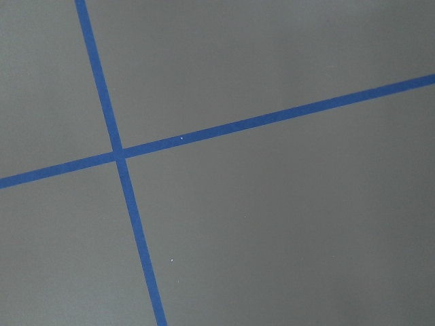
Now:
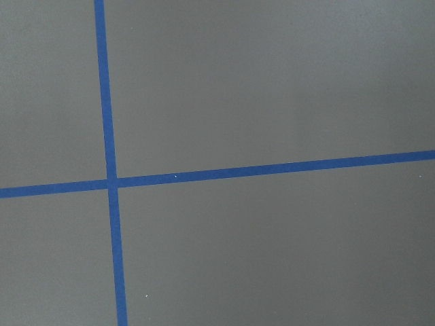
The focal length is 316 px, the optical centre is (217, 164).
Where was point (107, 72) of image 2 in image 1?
[93, 40]
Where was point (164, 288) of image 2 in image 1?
[188, 251]
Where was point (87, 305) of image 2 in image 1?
[116, 277]
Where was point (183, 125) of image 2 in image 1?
[181, 84]
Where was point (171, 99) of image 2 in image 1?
[164, 58]
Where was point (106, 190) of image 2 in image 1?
[114, 162]
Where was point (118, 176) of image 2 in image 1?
[124, 146]
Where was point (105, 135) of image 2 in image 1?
[102, 107]
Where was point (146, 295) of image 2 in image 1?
[171, 260]
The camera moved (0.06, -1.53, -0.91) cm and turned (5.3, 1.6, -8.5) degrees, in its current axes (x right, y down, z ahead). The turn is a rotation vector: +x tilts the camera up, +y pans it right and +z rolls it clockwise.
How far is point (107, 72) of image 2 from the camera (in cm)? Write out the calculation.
Match in image 1: (93, 40)
Lens distortion: small
With the camera's turn undone = (93, 40) rotated by (-5.3, -1.6, 8.5) degrees = (104, 54)
Shift in y = 54 - 72 = -18 px
Pixels from centre = 54 - 164 = -110 px
Depth = (focal length * move down - pixels from centre * move ahead) / shift = (316 * (-1.53) - (-110) * (-0.91)) / (-18) = (-483.48 - 100.1) / (-18) = -583.58 / (-18) = 32.4 cm
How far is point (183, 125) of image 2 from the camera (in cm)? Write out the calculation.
Match in image 1: (181, 84)
Lens distortion: small
With the camera's turn undone = (181, 84) rotated by (-5.3, -1.6, 8.5) degrees = (183, 109)
Shift in y = 109 - 125 = -16 px
Pixels from centre = 109 - 164 = -55 px
Depth = (focal length * move down - pixels from centre * move ahead) / shift = (316 * (-1.53) - (-55) * (-0.91)) / (-16) = (-483.48 - 50.05) / (-16) = -533.53 / (-16) = 33.3 cm
